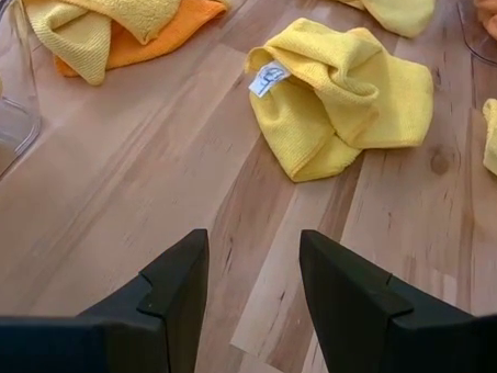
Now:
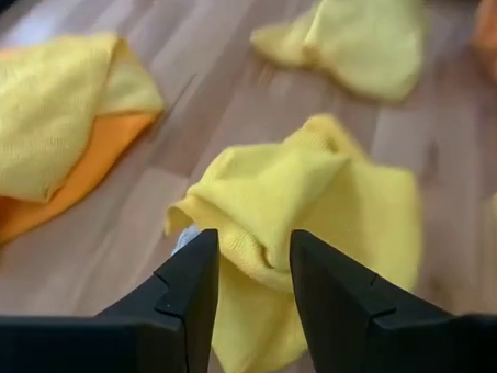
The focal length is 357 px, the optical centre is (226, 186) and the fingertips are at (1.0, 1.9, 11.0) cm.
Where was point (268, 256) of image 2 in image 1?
[334, 76]
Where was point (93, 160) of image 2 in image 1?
[179, 26]
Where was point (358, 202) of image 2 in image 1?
[387, 78]
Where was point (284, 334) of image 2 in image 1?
[330, 150]
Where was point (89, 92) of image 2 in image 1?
out of view
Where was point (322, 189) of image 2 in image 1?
[367, 57]
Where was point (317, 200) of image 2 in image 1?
[363, 63]
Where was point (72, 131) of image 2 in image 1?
out of view
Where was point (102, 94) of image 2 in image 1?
out of view
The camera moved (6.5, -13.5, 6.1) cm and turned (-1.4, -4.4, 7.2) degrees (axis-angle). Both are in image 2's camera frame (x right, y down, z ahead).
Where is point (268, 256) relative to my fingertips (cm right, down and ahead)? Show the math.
In image 1: (334, 76)
Lens distortion: small
With the camera's turn undone = (334, 76) rotated by (1.4, 4.4, -7.2) degrees = (350, 49)
Parallax in y = 49 − 256 = -207 px
Pixels from centre = 49 − 186 = -137 px
Depth = (focal length × move down − pixels from centre × move ahead) / parallax = (357 × (-13.5) − (-137) × 6.1) / (-207) = (-4819.5 − (-835.7)) / (-207) = -3983.8 / (-207) = 19.2 cm
Right of the camera = (x − centre x) × depth / focal length = (268 − 226) × 19.2 / 357 = 2.3 cm
Down from the camera = (y − centre y) × depth / focal length = (256 − 186) × 19.2 / 357 = 3.8 cm
Offset = (right, down, depth) − fingertips = (2.3, 3.8, 19.2) − (1.0, 1.9, 11.0) = (1.3, 1.9, 8.2) cm
Would closing now pinch that exact spot? no
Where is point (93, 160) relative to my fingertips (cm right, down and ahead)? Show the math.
In image 1: (179, 26)
Lens distortion: small
With the camera's turn undone = (179, 26) rotated by (1.4, 4.4, -7.2) degrees = (186, 22)
Parallax in y = 22 − 160 = -138 px
Pixels from centre = 22 − 186 = -164 px
Depth = (focal length × move down − pixels from centre × move ahead) / parallax = (357 × (-13.5) − (-164) × 6.1) / (-138) = (-4819.5 − (-1000.4)) / (-138) = -3819.1 / (-138) = 27.7 cm
Right of the camera = (x − centre x) × depth / focal length = (93 − 226) × 27.7 / 357 = -10.3 cm
Down from the camera = (y − centre y) × depth / focal length = (160 − 186) × 27.7 / 357 = -2.0 cm
Offset = (right, down, depth) − fingertips = (-10.3, -2.0, 27.7) − (1.0, 1.9, 11.0) = (-11.3, -3.9, 16.7) cm
Would closing now pinch that exact spot? no
